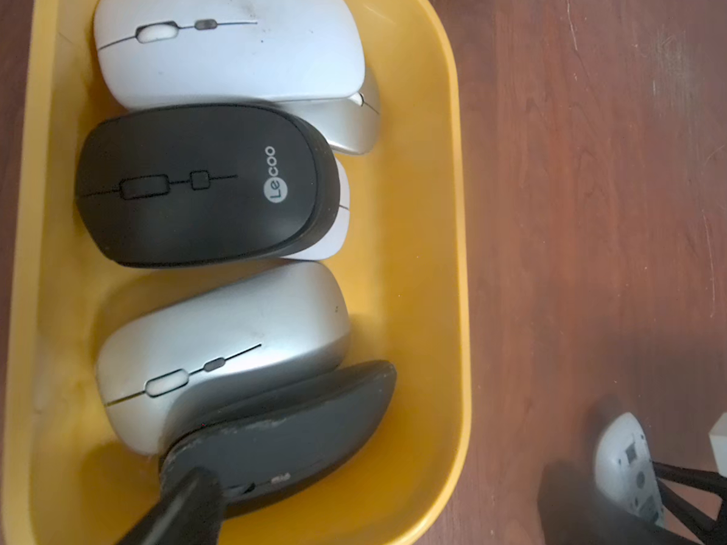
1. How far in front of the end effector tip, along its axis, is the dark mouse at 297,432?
52 mm.
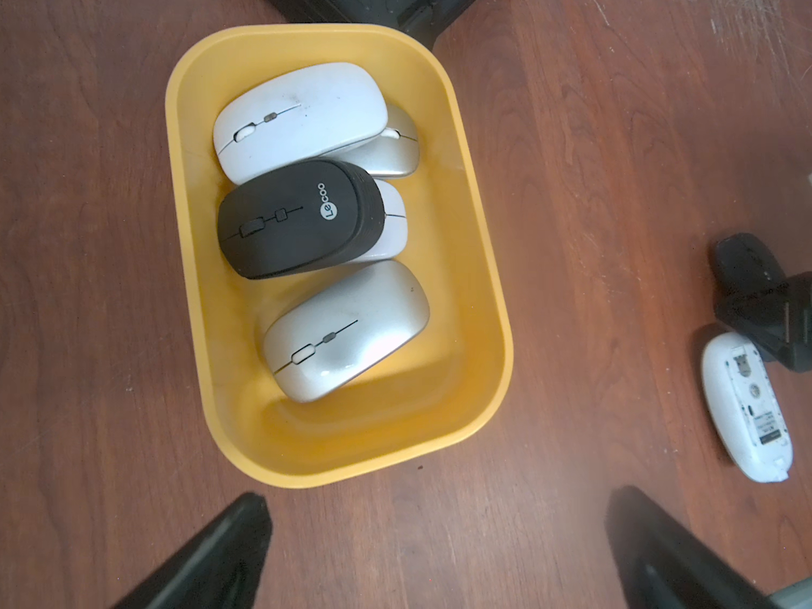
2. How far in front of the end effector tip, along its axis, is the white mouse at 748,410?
158 mm.
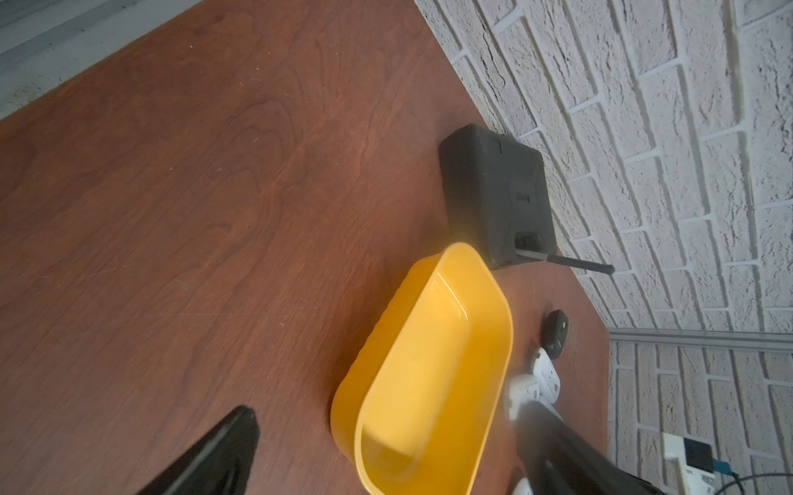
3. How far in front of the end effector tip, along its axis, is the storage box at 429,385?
175 mm.
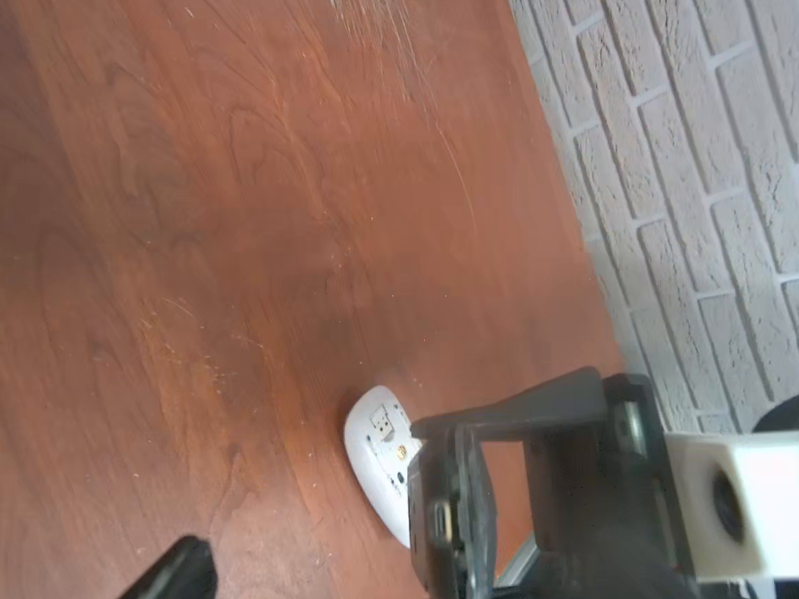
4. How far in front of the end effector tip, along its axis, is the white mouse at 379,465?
170 mm.
